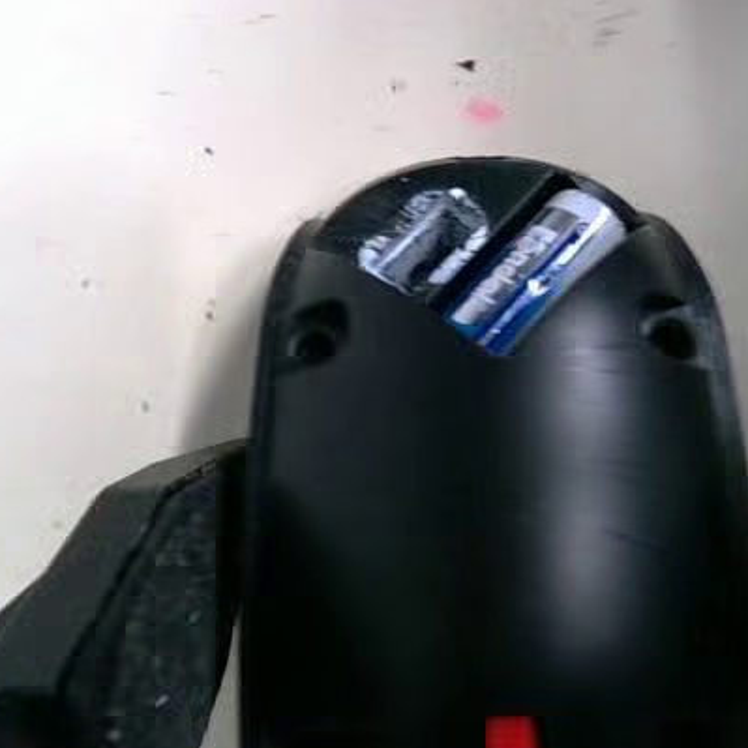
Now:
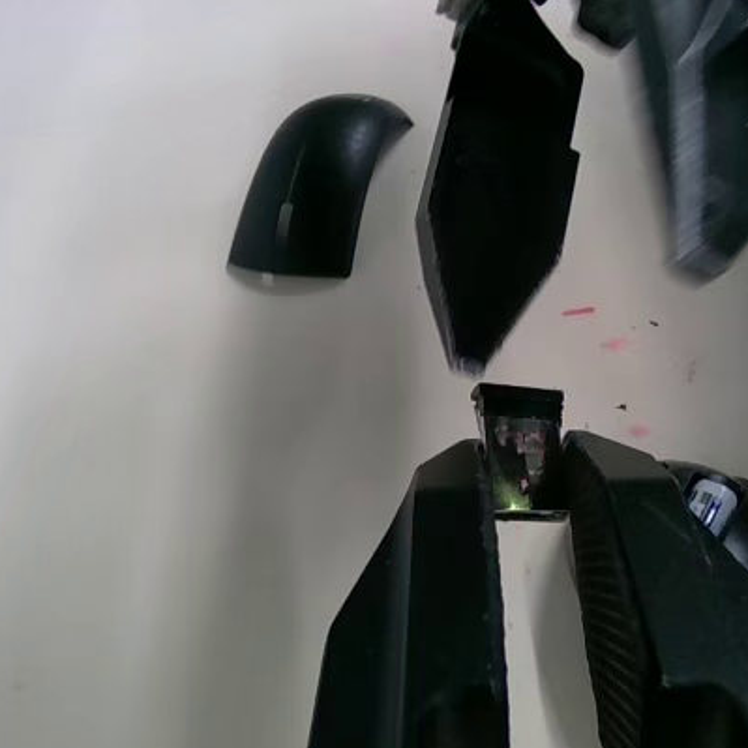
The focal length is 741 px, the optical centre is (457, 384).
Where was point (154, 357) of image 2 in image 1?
out of view
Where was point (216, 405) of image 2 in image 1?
out of view
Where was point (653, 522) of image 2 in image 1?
on the gripper
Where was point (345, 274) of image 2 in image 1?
out of view
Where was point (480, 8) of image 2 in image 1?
out of view
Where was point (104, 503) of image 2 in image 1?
out of view
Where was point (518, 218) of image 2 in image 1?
out of view
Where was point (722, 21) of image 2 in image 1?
moved
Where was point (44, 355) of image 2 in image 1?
out of view
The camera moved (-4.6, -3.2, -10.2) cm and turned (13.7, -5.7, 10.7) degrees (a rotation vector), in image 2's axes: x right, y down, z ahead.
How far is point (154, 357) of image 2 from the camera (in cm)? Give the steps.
In image 1: out of view, so can't triangulate
Depth: about 29.2 cm
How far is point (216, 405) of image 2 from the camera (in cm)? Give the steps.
In image 1: out of view, so can't triangulate
Depth: about 27.3 cm
